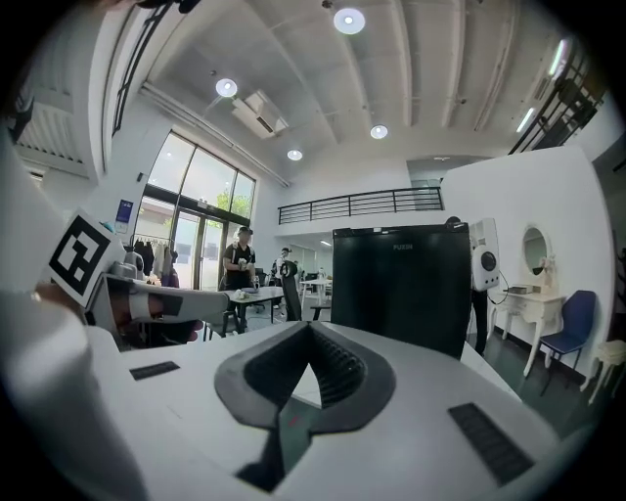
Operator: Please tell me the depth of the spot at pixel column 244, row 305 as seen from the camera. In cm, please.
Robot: Roughly 141.4 centimeters from the viewpoint.
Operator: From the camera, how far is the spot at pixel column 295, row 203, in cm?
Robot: I'd say 625.6 centimeters.
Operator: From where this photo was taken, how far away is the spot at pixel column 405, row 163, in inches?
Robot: The camera is 173.1 inches from the spot at pixel column 405, row 163.
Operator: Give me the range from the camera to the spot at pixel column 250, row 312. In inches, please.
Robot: The depth is 123.3 inches.
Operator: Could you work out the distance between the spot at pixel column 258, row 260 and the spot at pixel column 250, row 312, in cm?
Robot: About 256.0 centimeters apart.
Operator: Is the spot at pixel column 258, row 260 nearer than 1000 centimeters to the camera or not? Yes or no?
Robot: Yes
